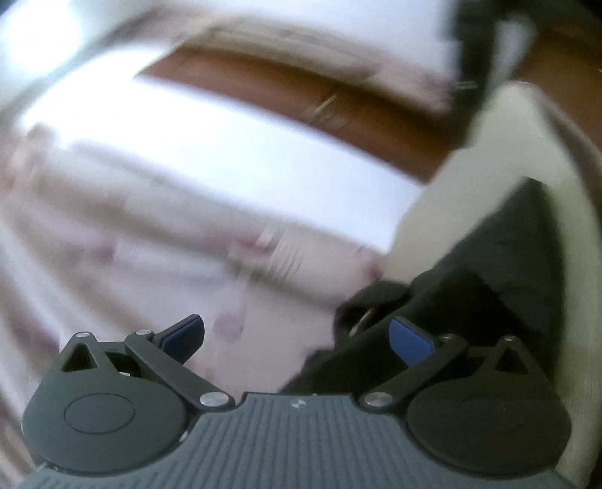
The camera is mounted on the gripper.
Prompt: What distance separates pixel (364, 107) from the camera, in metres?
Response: about 1.218 m

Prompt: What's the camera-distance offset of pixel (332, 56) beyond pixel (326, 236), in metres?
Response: about 0.298 m

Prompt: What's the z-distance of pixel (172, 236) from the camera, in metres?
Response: about 0.711 m

